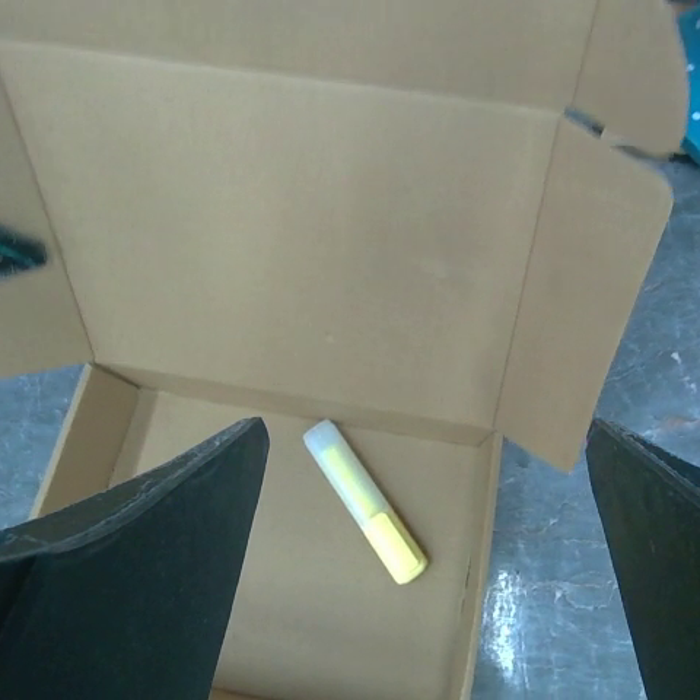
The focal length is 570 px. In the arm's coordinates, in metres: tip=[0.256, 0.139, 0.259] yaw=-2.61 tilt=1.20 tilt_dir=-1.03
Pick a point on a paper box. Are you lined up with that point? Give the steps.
Paper box: at (312, 210)
Going straight down, the gripper lands at: (439, 503)
Offset right in the picture ≈ -0.055 m
Offset up in the picture ≈ 0.122 m
Picture right, in the arm's axes = (cos(yaw), sin(yaw)) = (cos(-2.61), sin(-2.61)) = (-0.862, -0.507)
Picture up, in the arm's axes = (-sin(yaw), cos(yaw)) = (0.507, -0.862)
Move = offset right × picture right + offset up × picture up = -0.055 × (-0.862, -0.507) + 0.122 × (0.507, -0.862) = (0.109, -0.077) m
Target = tip + move = (0.256, 0.139) + (0.109, -0.077) = (0.365, 0.062) m
Length of the move = √(0.109² + (-0.077)²) = 0.133 m
Lined up (within 0.02 m)? 0.133 ≥ 0.02, so no
